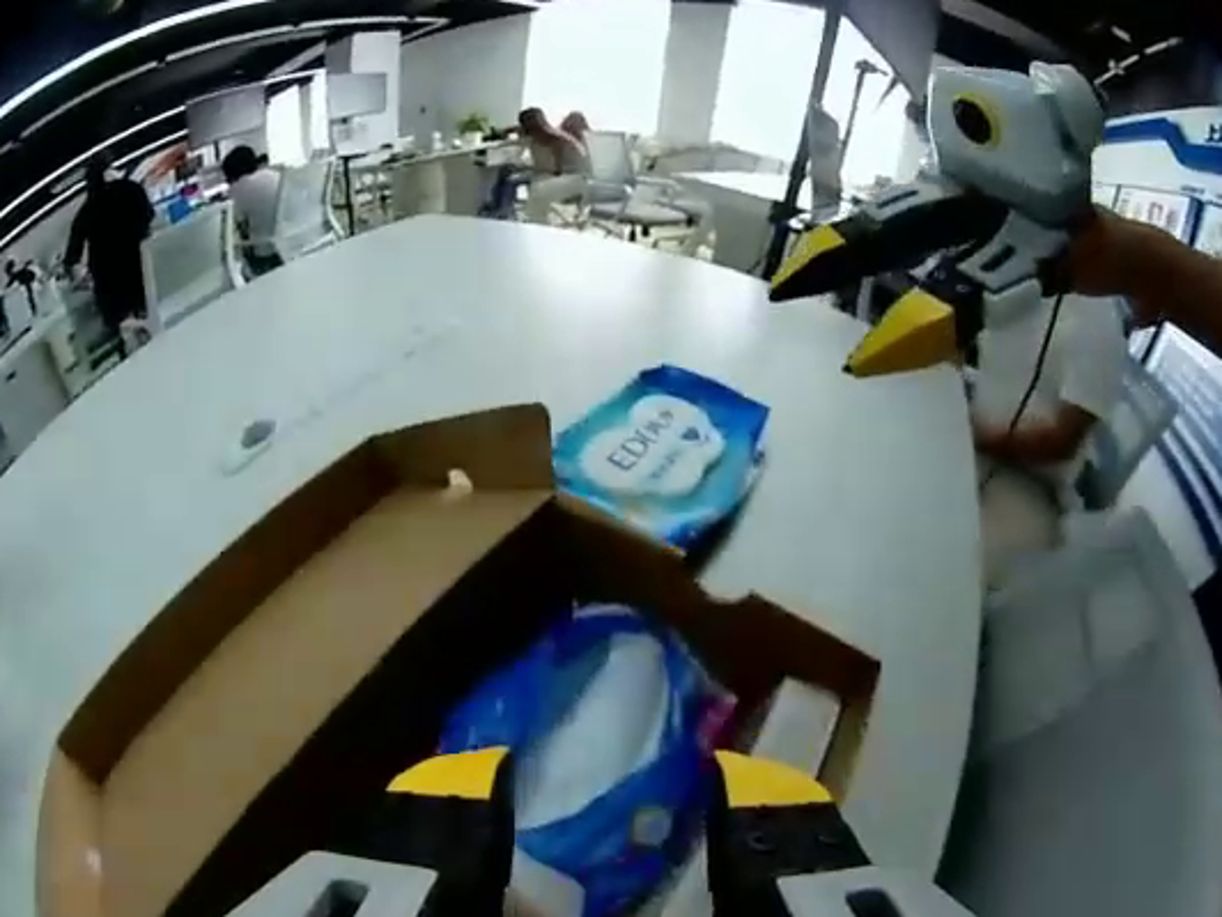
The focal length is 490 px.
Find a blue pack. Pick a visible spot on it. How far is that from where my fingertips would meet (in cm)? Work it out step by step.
Where the fingertips would meet: pixel (603, 718), depth: about 12.4 cm
Blue pack: pixel (667, 456), depth: about 31.1 cm
Ahead = object depth - fingertip depth = 31.1 - 12.4 = 18.7 cm
Right of the fingertips: about 3.7 cm
Down from the fingertips: about -9.9 cm
Distance = sqrt(ahead^2 + right^2 + down^2) = sqrt(18.7^2 + 3.7^2 + (-9.9)^2) = 21.5 cm
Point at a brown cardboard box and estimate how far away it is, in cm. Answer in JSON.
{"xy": [308, 663], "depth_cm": 15.9}
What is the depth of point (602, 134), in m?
2.044
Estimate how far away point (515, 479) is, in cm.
22.3
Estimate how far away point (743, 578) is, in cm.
29.8
